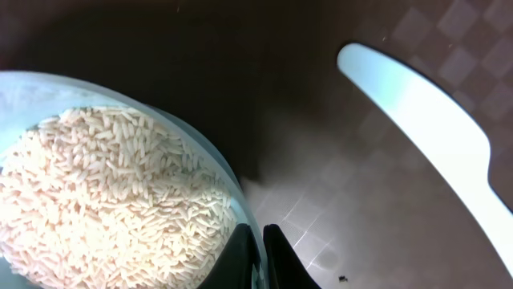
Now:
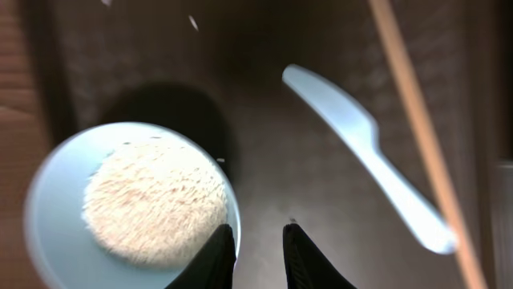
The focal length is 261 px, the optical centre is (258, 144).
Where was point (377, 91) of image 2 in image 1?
[498, 85]
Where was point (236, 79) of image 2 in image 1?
[257, 69]
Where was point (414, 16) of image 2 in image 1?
out of view
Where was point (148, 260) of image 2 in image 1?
out of view
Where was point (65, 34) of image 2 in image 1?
out of view
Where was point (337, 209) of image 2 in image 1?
[409, 262]
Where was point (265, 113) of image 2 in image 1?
[306, 126]
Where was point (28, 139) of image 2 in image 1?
out of view
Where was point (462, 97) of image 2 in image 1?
out of view
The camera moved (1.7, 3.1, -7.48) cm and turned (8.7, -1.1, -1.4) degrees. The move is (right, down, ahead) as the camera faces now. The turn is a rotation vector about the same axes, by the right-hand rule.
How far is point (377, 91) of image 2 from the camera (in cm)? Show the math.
In image 1: (498, 85)
Lens distortion: small
Corrected for the turn = (498, 85) rotated by (-8.7, 1.1, 1.4) degrees = (503, 131)
Shift in x = 503 - 377 = 126 px
Pixels from centre = 503 - 258 = 245 px
Depth = (focal length * move right - pixels from centre * move ahead) / shift = (261 * 1.7 - 245 * (-7.48)) / 126 = (443.7 - (-1832.6)) / 126 = 2276.3 / 126 = 18.1 cm
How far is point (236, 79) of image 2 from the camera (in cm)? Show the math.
In image 1: (257, 69)
Lens distortion: small
Corrected for the turn = (257, 69) rotated by (-8.7, 1.1, 1.4) degrees = (263, 110)
Shift in y = 110 - 79 = 31 px
Pixels from centre = 110 - 144 = -34 px
Depth = (focal length * move down - pixels from centre * move ahead) / shift = (261 * 3.1 - (-34) * (-7.48)) / 31 = (809.1 - 254.32) / 31 = 554.78 / 31 = 17.9 cm
